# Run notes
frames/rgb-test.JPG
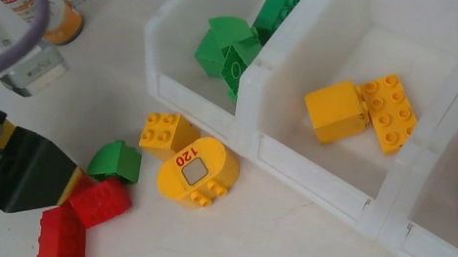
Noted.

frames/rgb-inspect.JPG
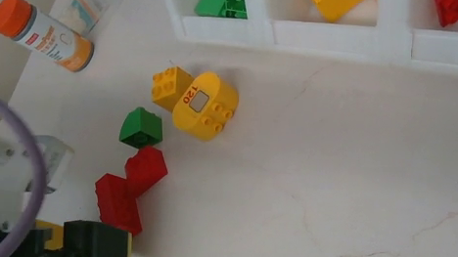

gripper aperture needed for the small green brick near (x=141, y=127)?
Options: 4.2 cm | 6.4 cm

4.2 cm

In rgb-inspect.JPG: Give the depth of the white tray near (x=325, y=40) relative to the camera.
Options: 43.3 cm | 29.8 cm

29.8 cm

